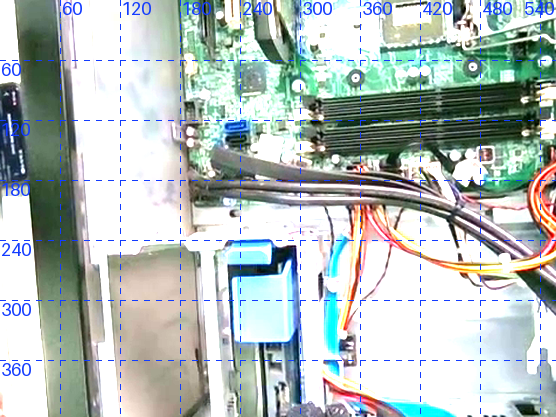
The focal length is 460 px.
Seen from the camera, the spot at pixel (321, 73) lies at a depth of 31.8 cm.
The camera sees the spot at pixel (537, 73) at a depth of 29.1 cm.
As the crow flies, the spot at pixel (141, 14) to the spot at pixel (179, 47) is 5.3 cm.
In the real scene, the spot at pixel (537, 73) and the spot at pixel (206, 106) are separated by 21.9 cm, point to point.
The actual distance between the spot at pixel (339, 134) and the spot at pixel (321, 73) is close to 4.5 cm.
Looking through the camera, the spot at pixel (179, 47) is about 33.7 cm away.
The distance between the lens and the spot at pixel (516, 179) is 29.3 cm.
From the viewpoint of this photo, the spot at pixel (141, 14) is 28.6 cm away.
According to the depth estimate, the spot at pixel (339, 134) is 30.9 cm from the camera.
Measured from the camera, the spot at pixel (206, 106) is 33.3 cm away.
